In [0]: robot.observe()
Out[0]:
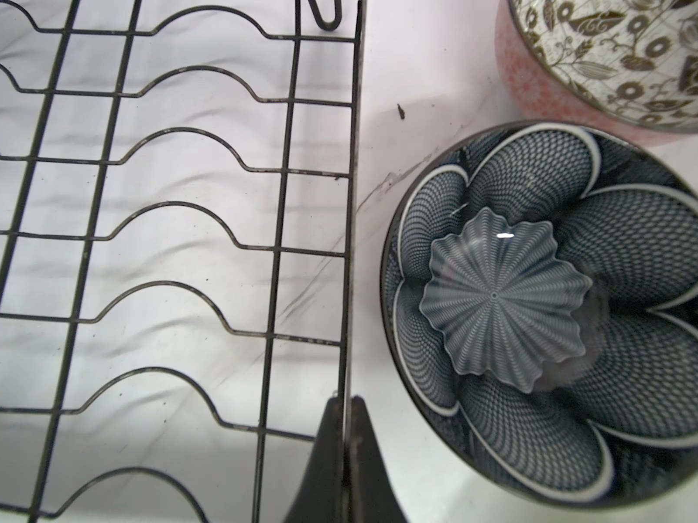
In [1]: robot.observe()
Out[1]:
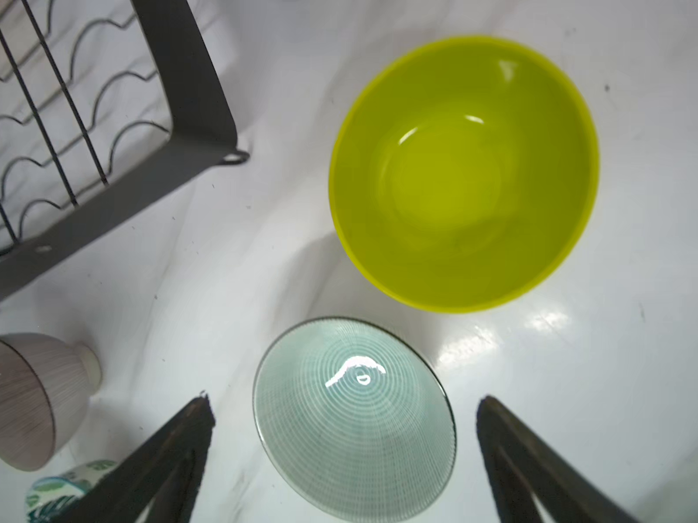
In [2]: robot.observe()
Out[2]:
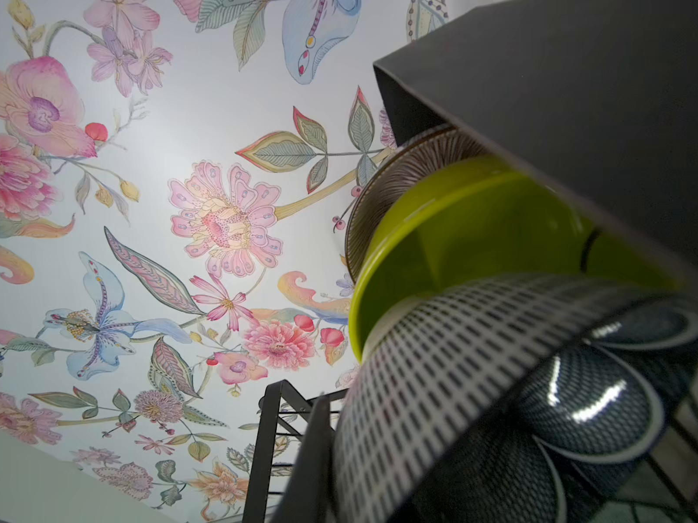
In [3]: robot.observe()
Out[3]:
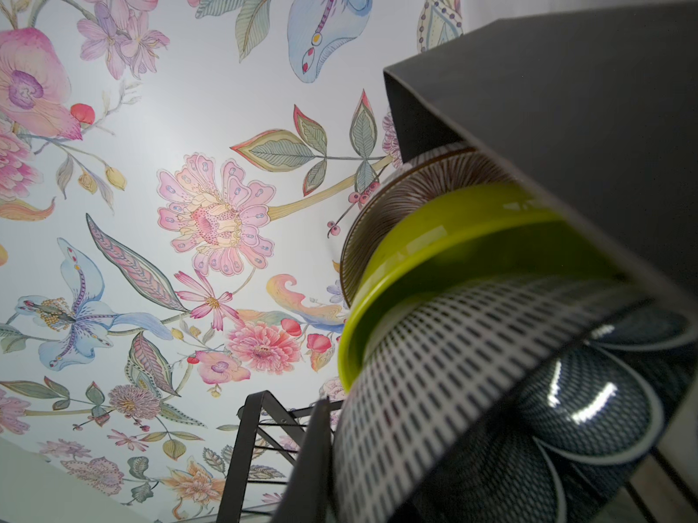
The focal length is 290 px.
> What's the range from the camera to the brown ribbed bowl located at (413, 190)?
4.3 inches
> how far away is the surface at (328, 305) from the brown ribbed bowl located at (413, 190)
13.3 inches
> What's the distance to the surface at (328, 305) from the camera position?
16.9 inches
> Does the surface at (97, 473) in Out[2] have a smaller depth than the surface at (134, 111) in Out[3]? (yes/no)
No
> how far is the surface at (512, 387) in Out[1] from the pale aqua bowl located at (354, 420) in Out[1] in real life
4.2 inches
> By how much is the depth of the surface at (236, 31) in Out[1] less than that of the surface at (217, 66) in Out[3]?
2.7 inches
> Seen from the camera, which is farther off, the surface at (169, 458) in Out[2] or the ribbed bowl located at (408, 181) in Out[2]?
The surface at (169, 458) in Out[2]
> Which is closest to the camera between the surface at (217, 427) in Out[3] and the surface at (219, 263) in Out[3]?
The surface at (219, 263) in Out[3]
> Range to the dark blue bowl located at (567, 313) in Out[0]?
5.3 inches
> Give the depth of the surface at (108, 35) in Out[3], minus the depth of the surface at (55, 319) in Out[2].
-7.3 inches
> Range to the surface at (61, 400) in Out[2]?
20.9 inches
